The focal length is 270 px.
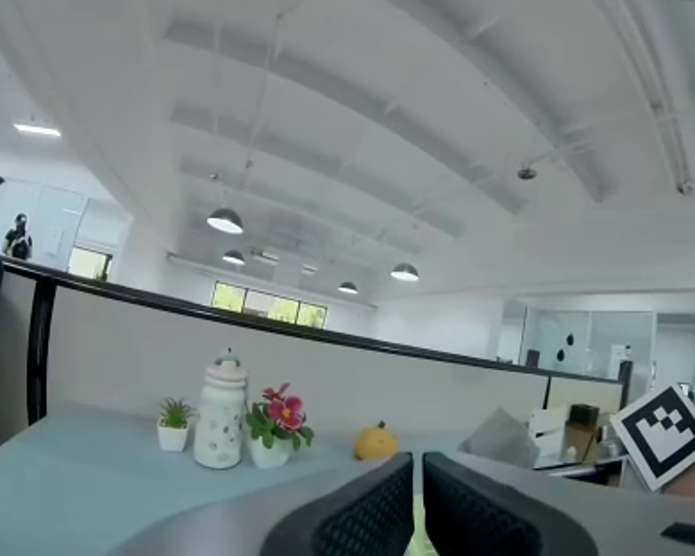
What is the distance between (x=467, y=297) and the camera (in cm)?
460.7

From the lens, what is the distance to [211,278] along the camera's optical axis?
5.599 meters

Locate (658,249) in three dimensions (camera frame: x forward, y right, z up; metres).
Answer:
(1.956, 3.648, 0.549)

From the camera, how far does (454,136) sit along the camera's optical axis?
310.1 centimetres

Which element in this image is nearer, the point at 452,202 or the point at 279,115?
the point at 279,115

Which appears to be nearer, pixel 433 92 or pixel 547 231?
pixel 433 92

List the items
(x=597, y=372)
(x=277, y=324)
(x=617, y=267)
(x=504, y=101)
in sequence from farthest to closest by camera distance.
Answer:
(x=597, y=372)
(x=617, y=267)
(x=504, y=101)
(x=277, y=324)

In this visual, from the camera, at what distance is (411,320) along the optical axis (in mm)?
5381

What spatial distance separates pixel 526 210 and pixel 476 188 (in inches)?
38.96

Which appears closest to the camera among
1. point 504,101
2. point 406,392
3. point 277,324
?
point 277,324

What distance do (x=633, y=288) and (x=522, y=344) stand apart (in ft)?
8.144

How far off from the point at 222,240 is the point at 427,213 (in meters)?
4.207

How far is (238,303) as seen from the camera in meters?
5.460

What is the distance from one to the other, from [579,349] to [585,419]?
3.716 metres

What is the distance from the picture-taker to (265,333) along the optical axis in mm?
615

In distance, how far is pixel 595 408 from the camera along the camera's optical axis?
1.018 metres

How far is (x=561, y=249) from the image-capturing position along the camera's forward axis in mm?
3241

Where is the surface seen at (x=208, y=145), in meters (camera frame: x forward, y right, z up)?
(4.065, -2.212, 2.077)

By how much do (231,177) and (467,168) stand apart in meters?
3.905

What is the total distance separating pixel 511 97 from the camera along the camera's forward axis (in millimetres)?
2047

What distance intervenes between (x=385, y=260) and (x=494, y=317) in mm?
2724

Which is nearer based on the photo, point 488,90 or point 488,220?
point 488,90

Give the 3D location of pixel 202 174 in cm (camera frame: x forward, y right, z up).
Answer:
(455.6, -251.8, 180.9)
